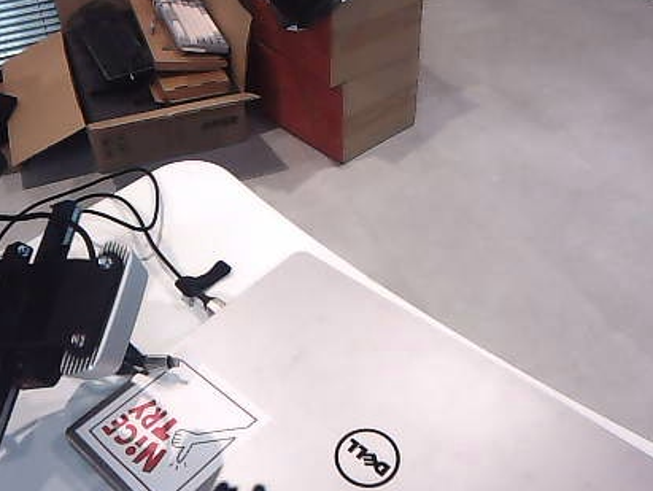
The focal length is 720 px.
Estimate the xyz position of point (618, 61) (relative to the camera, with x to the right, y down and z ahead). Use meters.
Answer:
(0.883, -0.558, 2.205)

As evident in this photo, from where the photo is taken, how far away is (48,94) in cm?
181.6

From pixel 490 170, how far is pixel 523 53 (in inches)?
25.51

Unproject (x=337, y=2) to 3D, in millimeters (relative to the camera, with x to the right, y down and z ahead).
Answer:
(23, -513, 1520)

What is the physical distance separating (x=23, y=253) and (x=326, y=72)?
131.4cm

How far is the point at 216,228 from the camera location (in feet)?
2.10

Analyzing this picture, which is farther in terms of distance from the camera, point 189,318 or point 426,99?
point 426,99

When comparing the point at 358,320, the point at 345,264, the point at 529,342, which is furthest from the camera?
the point at 529,342

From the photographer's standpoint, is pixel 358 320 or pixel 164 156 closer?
pixel 358 320

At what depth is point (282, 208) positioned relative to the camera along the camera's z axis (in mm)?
1726

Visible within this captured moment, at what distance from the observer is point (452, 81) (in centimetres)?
214.8

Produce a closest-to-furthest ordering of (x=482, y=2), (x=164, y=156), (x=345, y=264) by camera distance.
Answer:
(x=345, y=264) < (x=164, y=156) < (x=482, y=2)

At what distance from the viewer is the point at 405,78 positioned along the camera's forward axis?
1848mm

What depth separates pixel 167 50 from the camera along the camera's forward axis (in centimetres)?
185.6

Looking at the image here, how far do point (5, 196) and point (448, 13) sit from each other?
1.57 m

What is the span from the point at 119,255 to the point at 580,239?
1.40m

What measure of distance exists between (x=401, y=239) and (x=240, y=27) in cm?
68.9

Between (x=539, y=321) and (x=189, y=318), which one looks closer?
(x=189, y=318)

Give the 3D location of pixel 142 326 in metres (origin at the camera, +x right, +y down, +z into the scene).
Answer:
(-0.142, 0.062, 0.554)

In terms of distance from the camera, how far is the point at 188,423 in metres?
0.47

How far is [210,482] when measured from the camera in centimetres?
43.7

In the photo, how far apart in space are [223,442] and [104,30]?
1.73 m

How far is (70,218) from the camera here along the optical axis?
476 mm
